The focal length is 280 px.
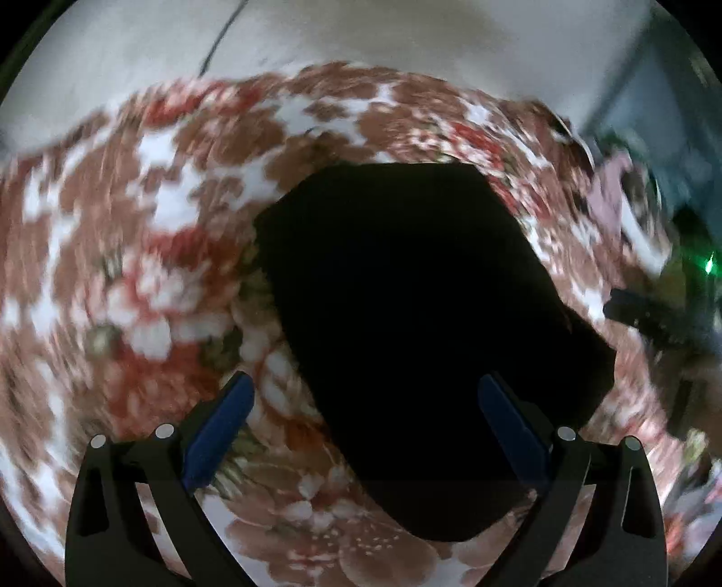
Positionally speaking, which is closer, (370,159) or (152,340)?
(152,340)

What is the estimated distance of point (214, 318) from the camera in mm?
238

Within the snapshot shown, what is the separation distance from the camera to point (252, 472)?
0.177 meters

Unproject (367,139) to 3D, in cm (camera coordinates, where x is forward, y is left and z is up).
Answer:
(45.9, -0.4, 29.9)

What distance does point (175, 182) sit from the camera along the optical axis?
1.036 ft

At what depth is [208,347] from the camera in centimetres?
22.3

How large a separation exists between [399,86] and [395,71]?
0.053m

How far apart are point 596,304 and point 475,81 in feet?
2.203

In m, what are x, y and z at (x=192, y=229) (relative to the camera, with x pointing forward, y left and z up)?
(0.285, 0.214, 0.087)

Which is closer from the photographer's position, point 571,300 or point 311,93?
point 571,300

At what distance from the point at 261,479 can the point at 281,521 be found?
0.040 m

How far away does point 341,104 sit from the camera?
0.466 m

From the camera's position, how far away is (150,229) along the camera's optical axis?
0.271 meters

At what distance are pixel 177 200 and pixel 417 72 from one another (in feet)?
2.095

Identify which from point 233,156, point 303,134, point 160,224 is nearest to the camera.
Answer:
point 160,224

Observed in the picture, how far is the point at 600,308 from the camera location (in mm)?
418

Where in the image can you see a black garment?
[406, 316]

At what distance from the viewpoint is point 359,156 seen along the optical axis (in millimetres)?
435
